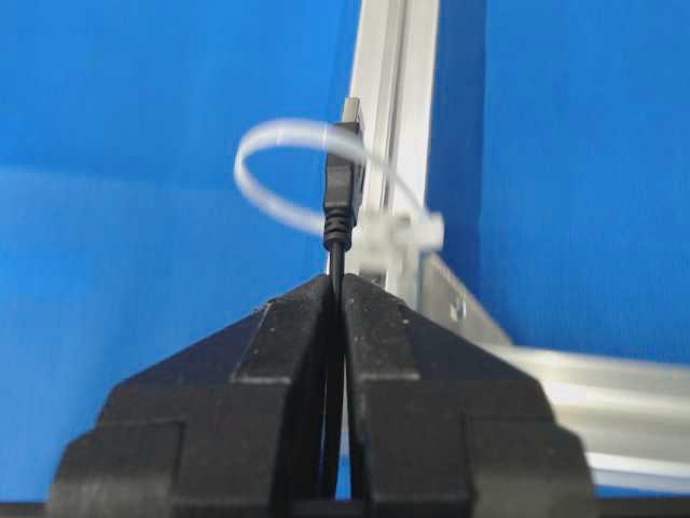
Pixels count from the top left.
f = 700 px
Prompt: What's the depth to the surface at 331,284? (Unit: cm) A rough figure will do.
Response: About 15 cm.

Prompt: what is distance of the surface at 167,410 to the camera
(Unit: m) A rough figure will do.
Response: That's 0.08 m.

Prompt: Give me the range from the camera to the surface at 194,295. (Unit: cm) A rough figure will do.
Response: 25 cm, roughly.

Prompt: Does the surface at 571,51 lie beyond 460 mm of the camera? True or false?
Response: false

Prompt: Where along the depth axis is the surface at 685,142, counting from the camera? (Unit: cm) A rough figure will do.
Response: Estimated at 27 cm.

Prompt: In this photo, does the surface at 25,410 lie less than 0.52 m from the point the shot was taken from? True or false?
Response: true

